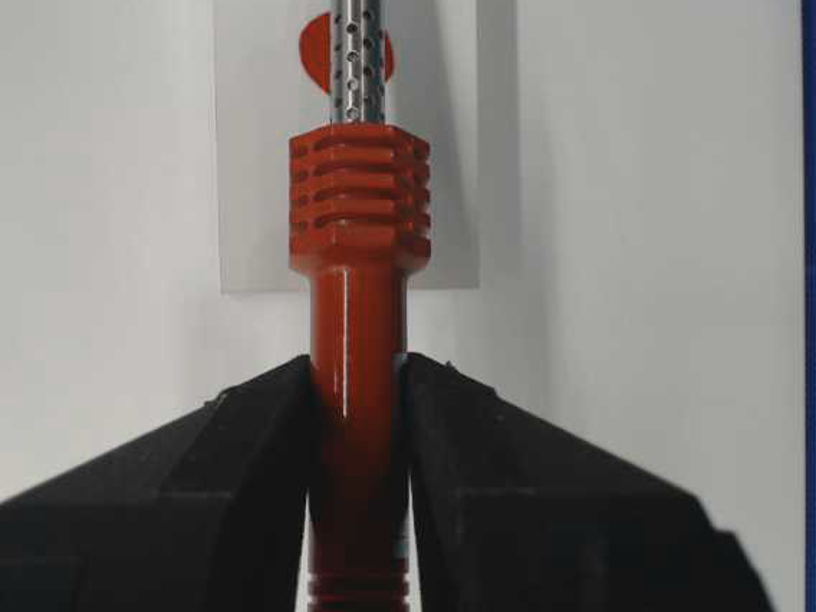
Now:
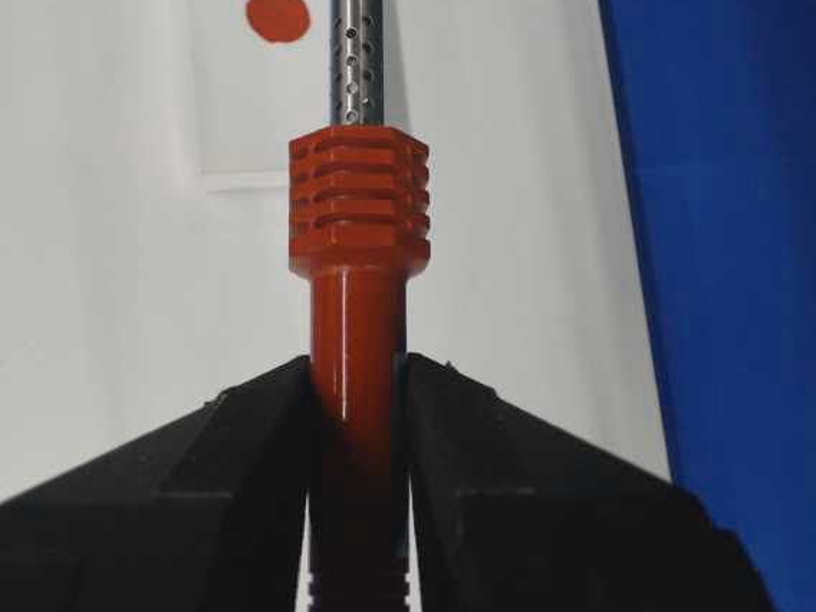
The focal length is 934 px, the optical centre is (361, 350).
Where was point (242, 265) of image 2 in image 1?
hidden
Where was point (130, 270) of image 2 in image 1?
[116, 392]
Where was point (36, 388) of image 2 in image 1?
out of view
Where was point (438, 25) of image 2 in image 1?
[571, 46]
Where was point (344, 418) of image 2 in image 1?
moved
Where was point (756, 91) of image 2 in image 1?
out of view
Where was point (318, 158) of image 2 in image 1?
moved
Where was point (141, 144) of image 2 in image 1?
[138, 210]
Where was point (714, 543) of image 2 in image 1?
on the gripper
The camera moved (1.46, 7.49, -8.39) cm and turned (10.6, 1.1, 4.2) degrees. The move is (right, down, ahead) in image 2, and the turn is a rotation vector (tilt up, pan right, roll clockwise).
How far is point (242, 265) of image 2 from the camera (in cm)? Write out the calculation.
Match in image 1: hidden, so can't triangulate
Depth by eye ~ 28.7 cm
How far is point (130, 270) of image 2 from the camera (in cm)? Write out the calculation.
Match in image 1: (116, 392)
Lens distortion: small
With the camera's turn undone = (116, 392) rotated by (-10.6, -1.1, -4.2) degrees = (100, 589)
Parallax in y = 589 - 270 = 319 px
Pixels from centre = 589 - 350 = 239 px
Depth = (focal length * move down - pixels from centre * move ahead) / parallax = (934 * 7.49 - 239 * (-8.39)) / 319 = (6995.66 - (-2005.21)) / 319 = 9000.87 / 319 = 28.2 cm
